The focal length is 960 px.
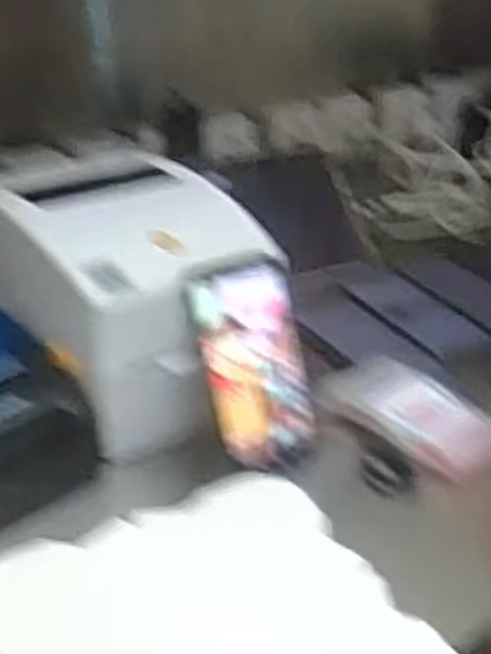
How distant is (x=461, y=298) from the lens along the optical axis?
98.0 centimetres

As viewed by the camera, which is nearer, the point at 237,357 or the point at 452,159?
the point at 237,357

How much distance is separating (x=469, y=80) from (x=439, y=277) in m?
0.616

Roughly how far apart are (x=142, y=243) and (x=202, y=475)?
6.97 inches

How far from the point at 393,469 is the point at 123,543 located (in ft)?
0.711

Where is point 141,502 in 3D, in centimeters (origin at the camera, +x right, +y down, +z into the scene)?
(-7.4, 12.5, 68.7)

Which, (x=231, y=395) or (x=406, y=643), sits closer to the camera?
(x=406, y=643)

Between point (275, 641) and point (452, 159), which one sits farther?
point (452, 159)

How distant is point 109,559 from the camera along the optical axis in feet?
2.107

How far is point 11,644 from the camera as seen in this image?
1.894 ft

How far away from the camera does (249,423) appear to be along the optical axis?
71.7 centimetres

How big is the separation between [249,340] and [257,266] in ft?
0.183

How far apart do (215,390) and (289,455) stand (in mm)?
79

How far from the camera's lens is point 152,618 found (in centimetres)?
60.4

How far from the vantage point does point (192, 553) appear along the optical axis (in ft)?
2.126

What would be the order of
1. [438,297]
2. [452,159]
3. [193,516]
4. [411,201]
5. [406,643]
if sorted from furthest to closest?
[452,159] → [411,201] → [438,297] → [193,516] → [406,643]

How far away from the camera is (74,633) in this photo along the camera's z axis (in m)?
0.590

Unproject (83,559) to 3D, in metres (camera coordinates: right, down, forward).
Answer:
(-0.108, 0.155, 0.642)

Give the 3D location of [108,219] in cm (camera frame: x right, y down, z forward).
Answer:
(-10.3, -8.1, 73.9)

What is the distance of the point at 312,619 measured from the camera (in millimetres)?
596

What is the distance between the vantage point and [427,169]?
1.270m

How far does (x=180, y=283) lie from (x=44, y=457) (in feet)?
0.509

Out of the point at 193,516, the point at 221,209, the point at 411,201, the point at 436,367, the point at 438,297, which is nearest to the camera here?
the point at 193,516
